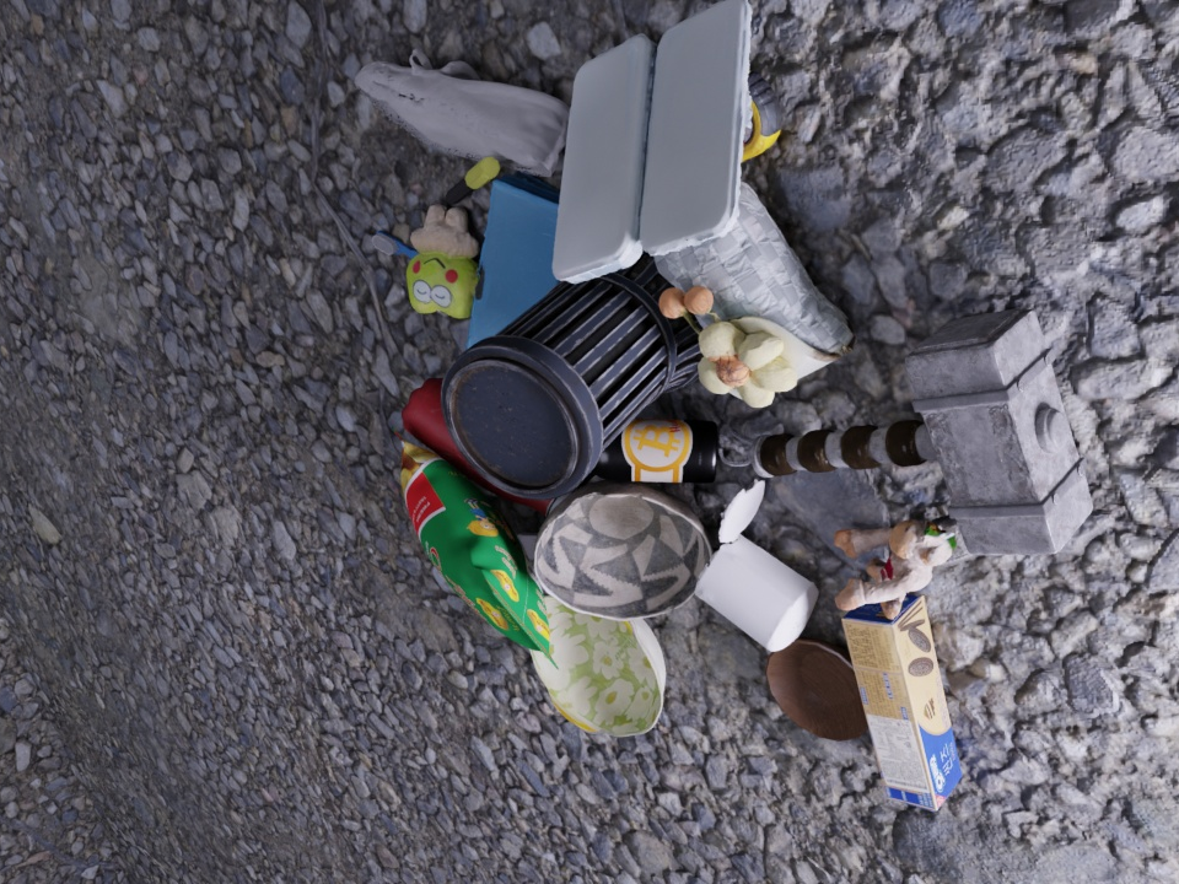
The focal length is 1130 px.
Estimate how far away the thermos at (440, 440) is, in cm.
122.4
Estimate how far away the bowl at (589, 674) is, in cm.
127.2
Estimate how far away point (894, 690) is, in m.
1.016
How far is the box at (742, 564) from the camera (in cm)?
105.8
